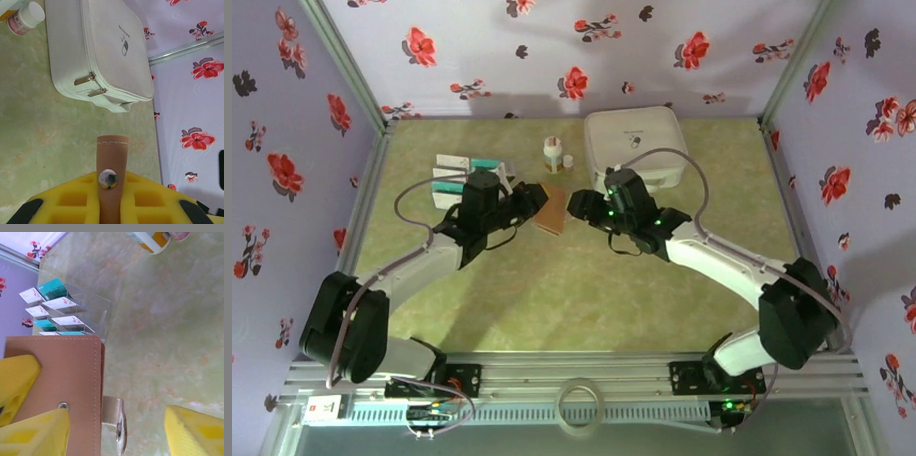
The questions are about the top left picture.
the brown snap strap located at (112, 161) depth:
66 millimetres
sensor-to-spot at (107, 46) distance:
308 millimetres
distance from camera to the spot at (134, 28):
436 millimetres
